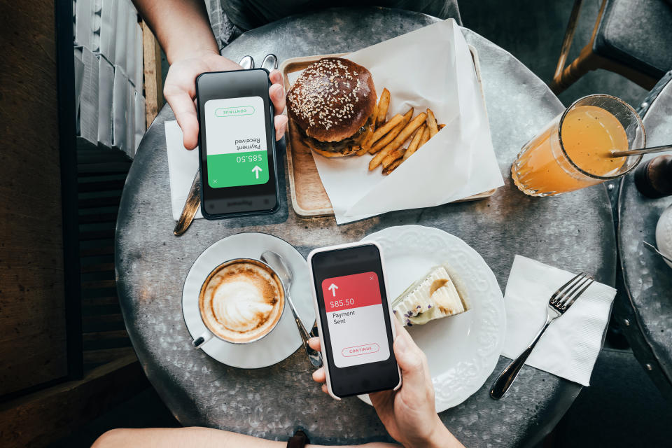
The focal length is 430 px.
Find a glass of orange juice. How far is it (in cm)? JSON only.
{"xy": [579, 148], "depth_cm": 46.8}
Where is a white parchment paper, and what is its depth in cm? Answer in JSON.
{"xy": [445, 153], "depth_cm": 45.9}
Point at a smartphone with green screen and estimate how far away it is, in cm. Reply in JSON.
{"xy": [236, 144], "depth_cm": 44.7}
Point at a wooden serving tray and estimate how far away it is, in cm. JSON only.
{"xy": [304, 161], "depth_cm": 53.1}
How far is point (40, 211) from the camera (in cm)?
55.3
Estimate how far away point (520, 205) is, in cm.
50.7
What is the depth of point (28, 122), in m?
0.537
